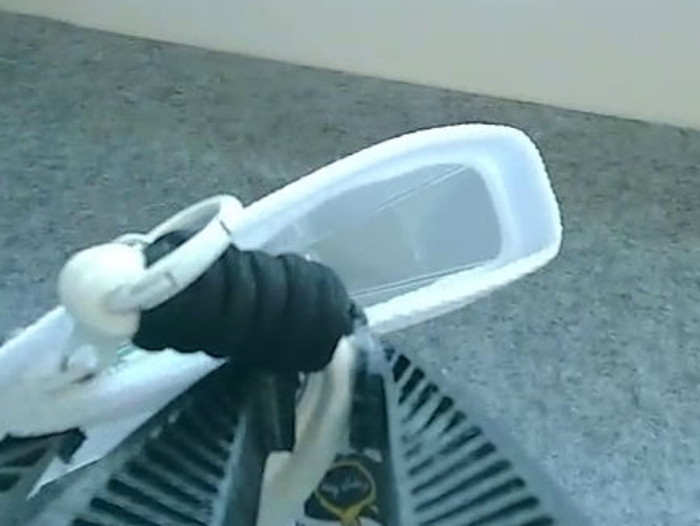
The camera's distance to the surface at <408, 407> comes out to 109 mm.
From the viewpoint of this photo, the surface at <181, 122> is 450 mm away.
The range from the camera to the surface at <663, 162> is 440 mm.
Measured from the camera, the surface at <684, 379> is 326 mm away.
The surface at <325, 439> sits 122 mm from the camera.
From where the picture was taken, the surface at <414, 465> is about 97 mm away.
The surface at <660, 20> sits 432 mm from the camera.
